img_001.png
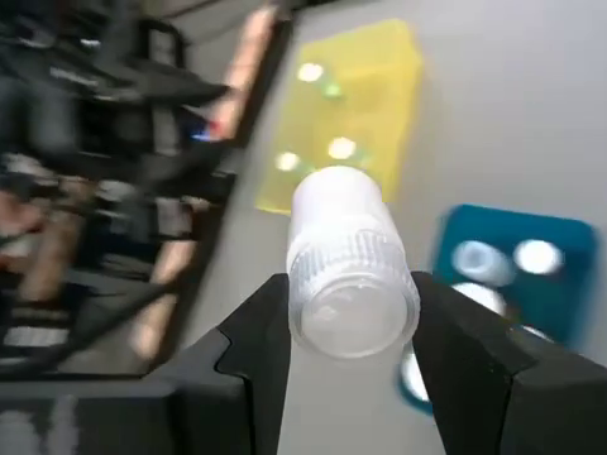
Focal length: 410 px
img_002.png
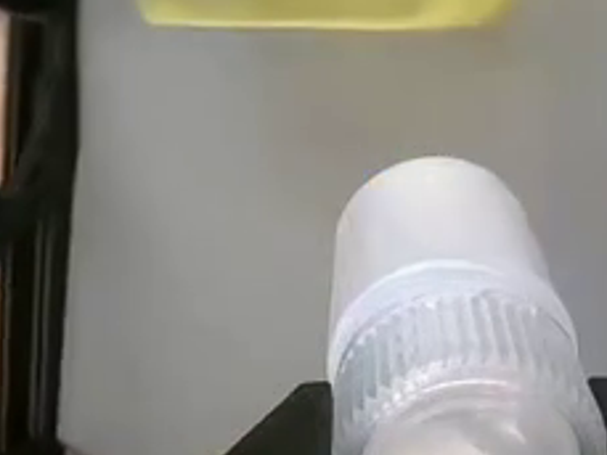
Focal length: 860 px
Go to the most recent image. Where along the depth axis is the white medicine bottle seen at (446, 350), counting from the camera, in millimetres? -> 91 mm.
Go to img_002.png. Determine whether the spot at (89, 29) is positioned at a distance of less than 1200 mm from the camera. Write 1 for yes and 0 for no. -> 1
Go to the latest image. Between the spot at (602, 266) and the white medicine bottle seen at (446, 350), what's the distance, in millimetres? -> 283 mm.
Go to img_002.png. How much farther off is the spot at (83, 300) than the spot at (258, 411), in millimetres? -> 131 mm.
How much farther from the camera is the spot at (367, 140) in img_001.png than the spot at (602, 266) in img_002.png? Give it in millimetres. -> 201 mm.
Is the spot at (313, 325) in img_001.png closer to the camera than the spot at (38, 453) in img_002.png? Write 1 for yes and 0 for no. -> 1
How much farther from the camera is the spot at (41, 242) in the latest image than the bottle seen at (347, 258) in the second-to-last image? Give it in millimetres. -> 552 mm.
